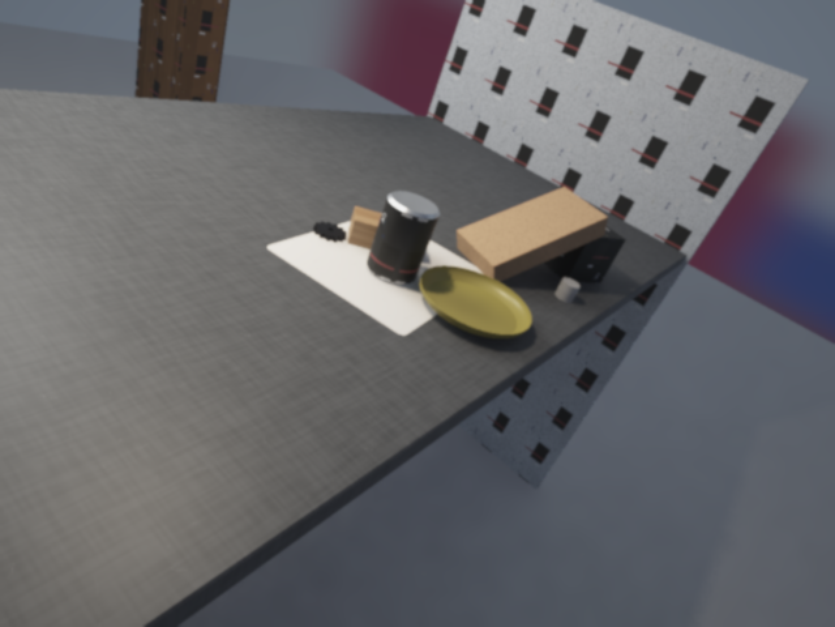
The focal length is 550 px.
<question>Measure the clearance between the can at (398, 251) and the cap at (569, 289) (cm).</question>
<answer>26 centimetres</answer>
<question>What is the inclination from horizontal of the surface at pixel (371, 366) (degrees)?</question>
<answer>0°</answer>
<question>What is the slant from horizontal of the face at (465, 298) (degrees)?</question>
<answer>0°</answer>
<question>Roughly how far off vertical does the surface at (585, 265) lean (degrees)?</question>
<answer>0°</answer>
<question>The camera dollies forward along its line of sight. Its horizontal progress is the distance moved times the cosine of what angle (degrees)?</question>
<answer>30°</answer>
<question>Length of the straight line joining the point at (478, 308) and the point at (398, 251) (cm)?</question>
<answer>14 centimetres</answer>
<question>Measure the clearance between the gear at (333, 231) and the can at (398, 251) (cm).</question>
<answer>5 centimetres</answer>
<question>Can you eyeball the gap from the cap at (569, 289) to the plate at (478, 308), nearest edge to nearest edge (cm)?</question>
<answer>13 centimetres</answer>
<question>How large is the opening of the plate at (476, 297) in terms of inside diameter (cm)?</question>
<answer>16 centimetres</answer>
